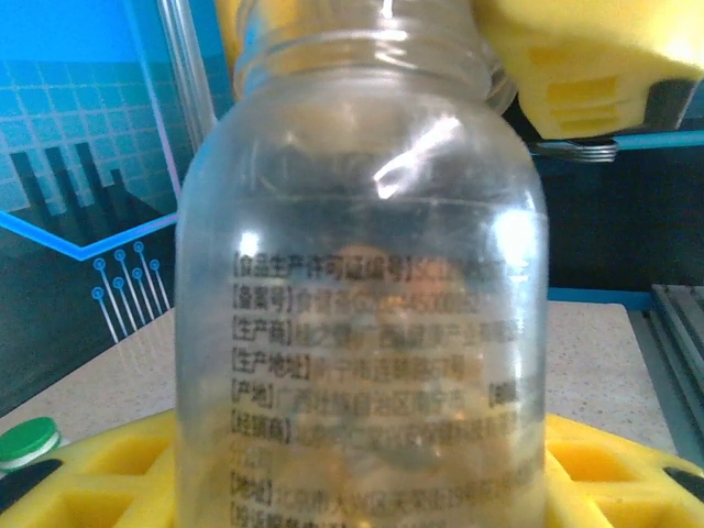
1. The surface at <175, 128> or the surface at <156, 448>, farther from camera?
The surface at <175, 128>.
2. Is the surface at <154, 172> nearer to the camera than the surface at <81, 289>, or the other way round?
The surface at <81, 289>.
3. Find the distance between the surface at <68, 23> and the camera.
579 millimeters.
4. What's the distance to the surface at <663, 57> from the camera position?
52 millimeters.
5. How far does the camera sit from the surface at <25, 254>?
539 millimeters.
